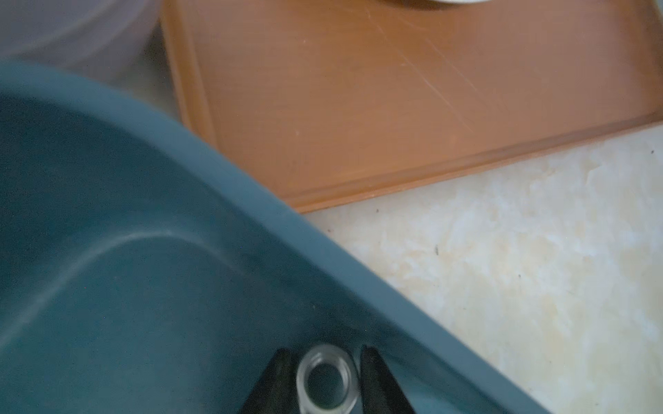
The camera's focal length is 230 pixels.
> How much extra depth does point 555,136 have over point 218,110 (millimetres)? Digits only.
53
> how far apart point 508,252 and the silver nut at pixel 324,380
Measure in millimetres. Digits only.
126
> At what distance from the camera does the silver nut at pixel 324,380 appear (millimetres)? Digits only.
93
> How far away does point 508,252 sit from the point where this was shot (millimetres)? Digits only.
138
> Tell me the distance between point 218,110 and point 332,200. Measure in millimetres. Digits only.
64
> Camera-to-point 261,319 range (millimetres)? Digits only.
97
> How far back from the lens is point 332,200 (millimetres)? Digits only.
112
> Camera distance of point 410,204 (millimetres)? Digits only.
126
